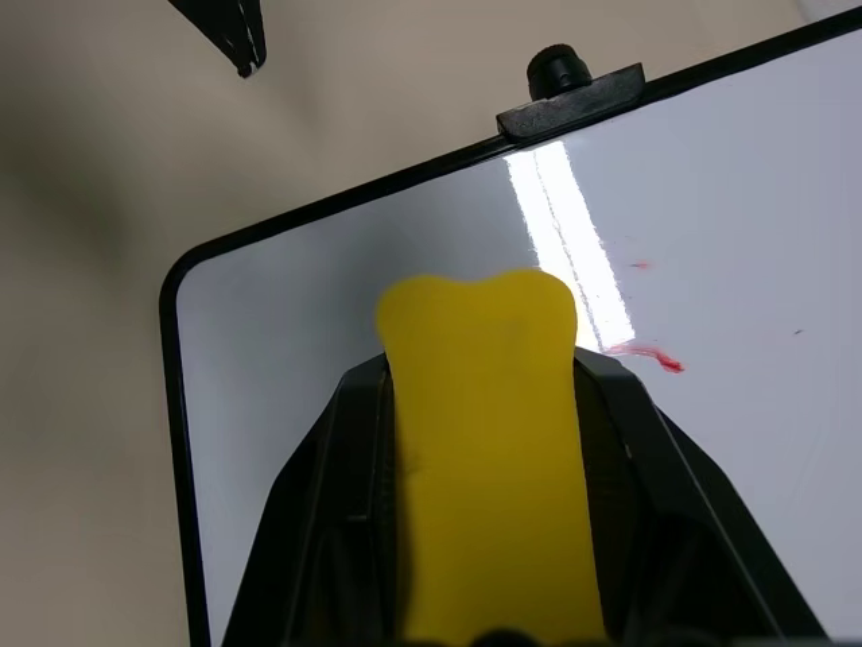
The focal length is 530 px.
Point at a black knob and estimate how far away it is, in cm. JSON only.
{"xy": [555, 64], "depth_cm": 11.9}
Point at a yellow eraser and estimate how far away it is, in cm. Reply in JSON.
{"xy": [484, 432], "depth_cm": 8.4}
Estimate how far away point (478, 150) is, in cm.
12.4
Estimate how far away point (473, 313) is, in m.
0.092
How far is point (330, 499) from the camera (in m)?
0.063
